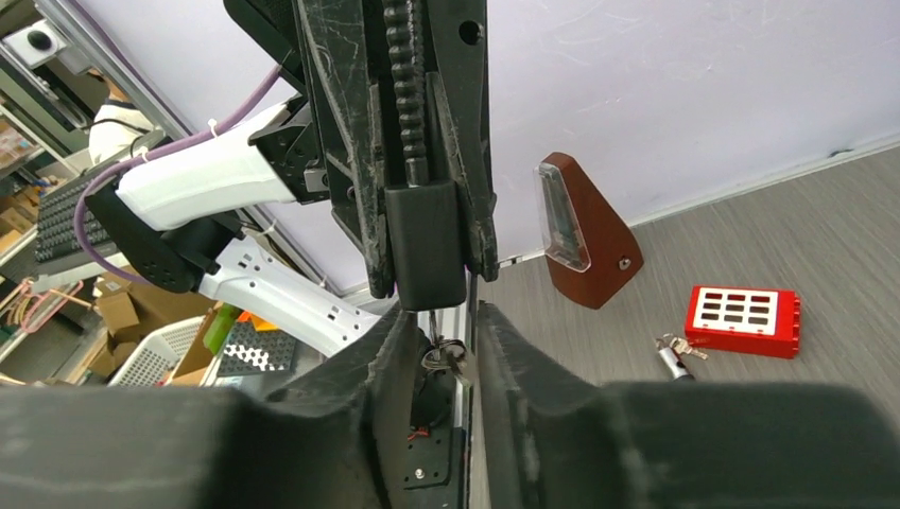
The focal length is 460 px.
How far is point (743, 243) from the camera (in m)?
0.577
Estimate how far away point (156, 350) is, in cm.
126.9
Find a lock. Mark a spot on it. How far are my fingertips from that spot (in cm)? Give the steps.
Where the fingertips would meet: pixel (443, 308), depth ≈ 14.9 cm
Lock: pixel (425, 244), depth ≈ 11.6 cm
Ahead = object depth − fingertip depth = 11.6 − 14.9 = -3.3 cm
Right of the fingertips ≈ -0.4 cm
Down from the fingertips ≈ -2.0 cm
Total distance = √(ahead² + right² + down²) = √((-3.3)² + (-0.4)² + (-2.0)²) = 3.9 cm
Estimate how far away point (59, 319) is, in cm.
318.0
